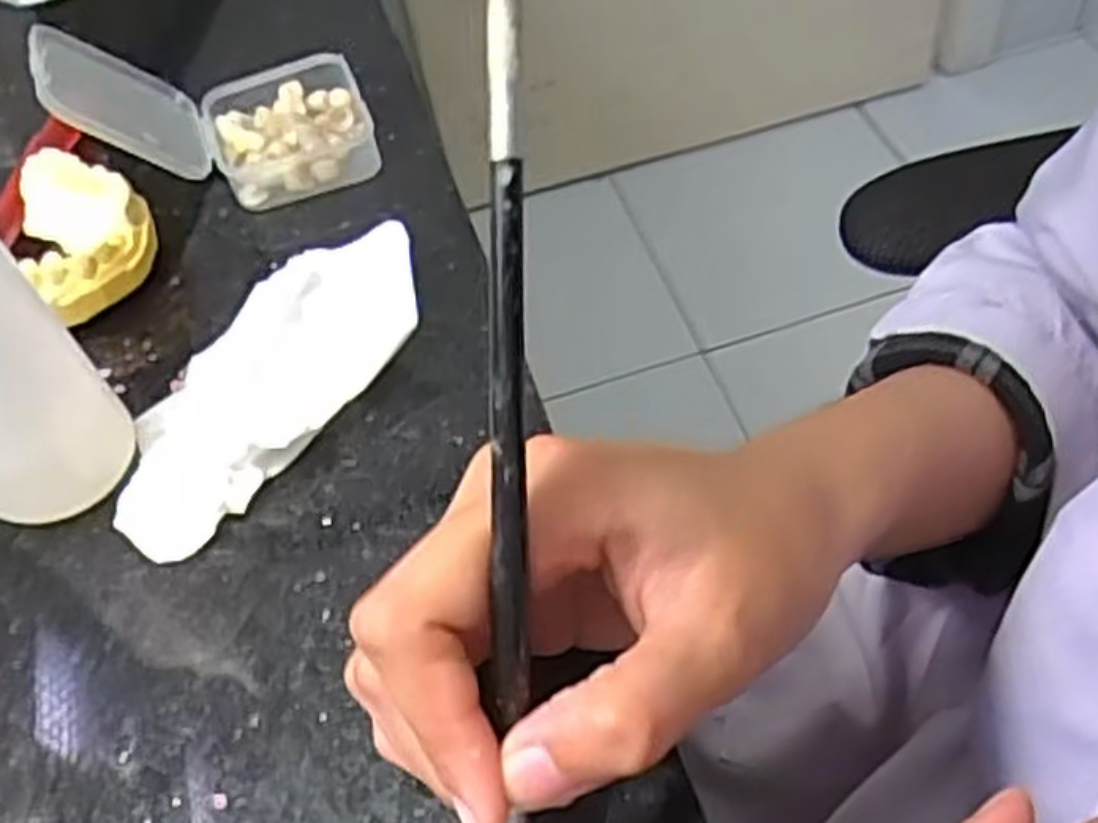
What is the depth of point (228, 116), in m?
0.34
